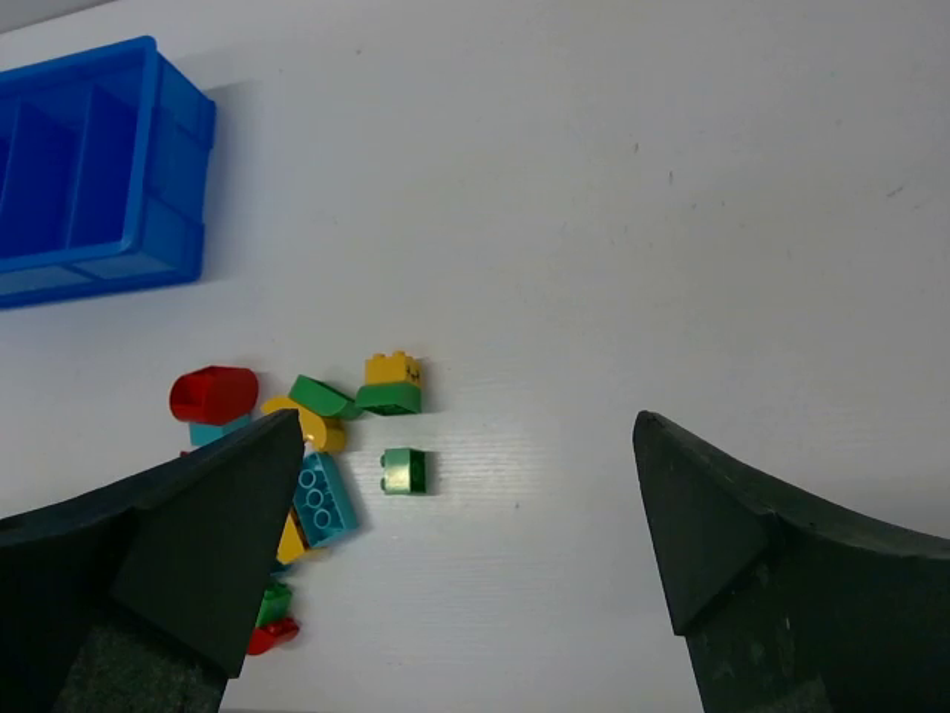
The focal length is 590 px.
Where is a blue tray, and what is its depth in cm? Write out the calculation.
Pixel: (107, 134)
Opposite edges: (107, 46), (107, 291)
Apparent size = 291 − 46 = 245 px
Physical size ≈ 21.1 cm
Depth = focal length × physical size / apparent size = 590 × 21.1 / 245 = 50.8 cm
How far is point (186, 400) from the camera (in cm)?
42.9
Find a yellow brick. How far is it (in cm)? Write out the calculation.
Pixel: (383, 370)
Opposite edges: (365, 366), (420, 369)
Apparent size = √((420 − 365)² + (369 − 366)²) = 55 px
Physical size ≈ 4.1 cm
Depth = focal length × physical size / apparent size = 590 × 4.1 / 55 = 44.0 cm
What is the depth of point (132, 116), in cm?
56.1
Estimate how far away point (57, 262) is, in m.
0.454
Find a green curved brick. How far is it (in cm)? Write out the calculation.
Pixel: (318, 397)
Opposite edges: (294, 385), (357, 416)
Apparent size = √((357 − 294)² + (416 − 385)²) = 70 px
Physical size ≈ 5.2 cm
Depth = focal length × physical size / apparent size = 590 × 5.2 / 70 = 43.8 cm
